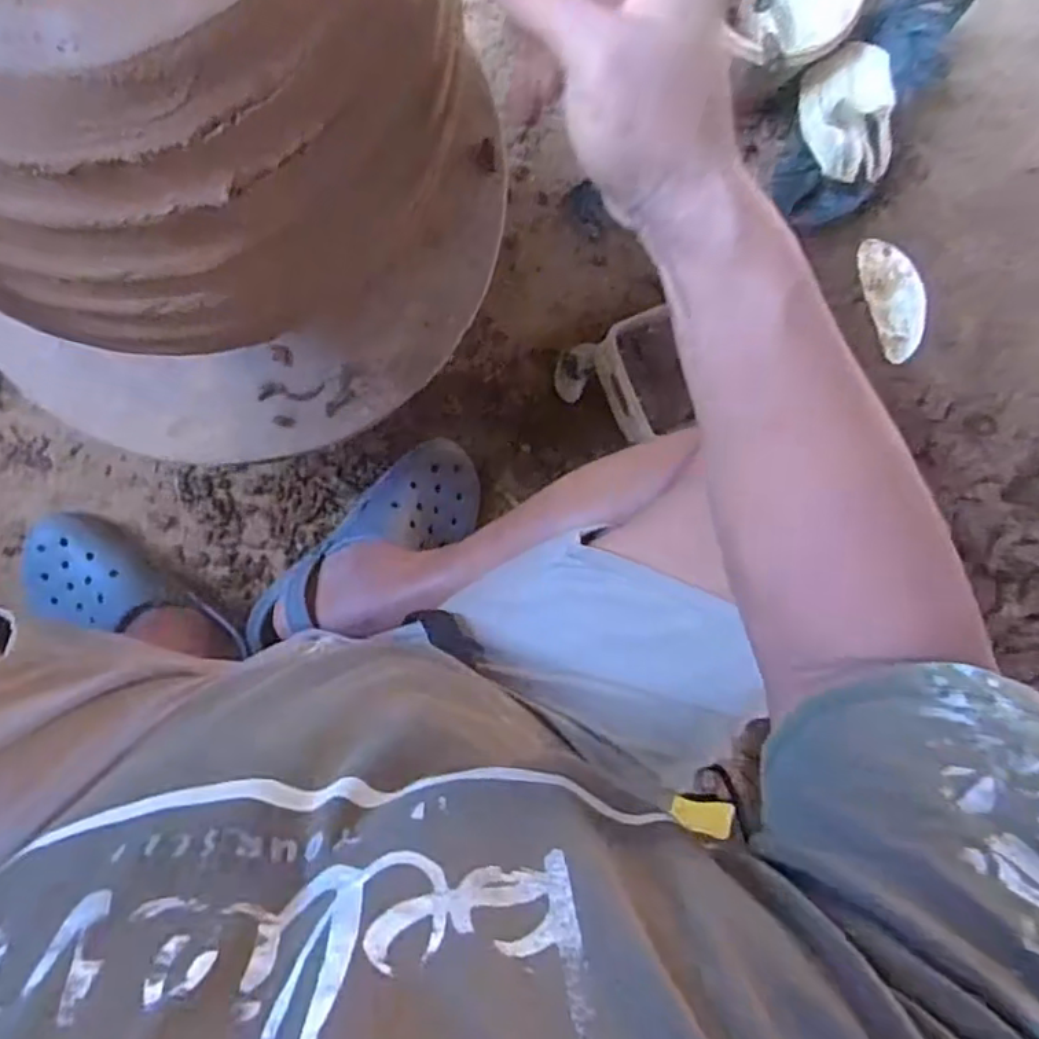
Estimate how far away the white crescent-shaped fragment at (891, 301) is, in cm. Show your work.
Opposite edges: (867, 238), (908, 361)
Real size ≈ 14.7 cm
Size in the image = √((908 − 867)² + (361 − 238)²) = 130 px
Focal length ≈ 760 px
Distance = focal length × real size ÷ size in the image = 760 × 14.7 ÷ 130 = 85.9 cm
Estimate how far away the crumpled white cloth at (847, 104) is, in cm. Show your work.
Opposite edges: (849, 42), (848, 184)
Real size ≈ 14.4 cm
Size in the image = √((849 − 848)² + (184 − 42)²) = 142 px
Distance = focal length × real size ÷ size in the image = 760 × 14.4 ÷ 142 = 77.1 cm
